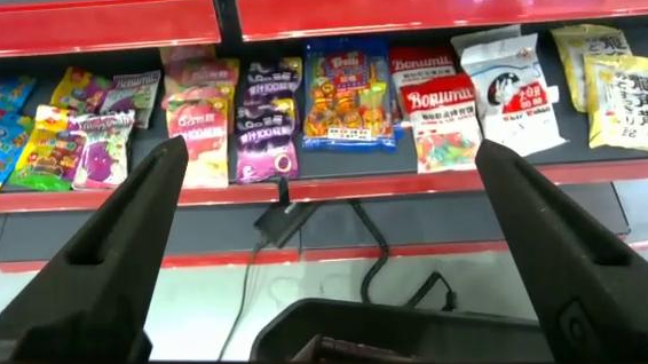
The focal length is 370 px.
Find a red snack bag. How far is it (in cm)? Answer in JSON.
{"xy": [440, 99], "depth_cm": 65.2}
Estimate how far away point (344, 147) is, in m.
0.65
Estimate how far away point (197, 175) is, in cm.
66.3
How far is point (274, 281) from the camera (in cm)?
103.7
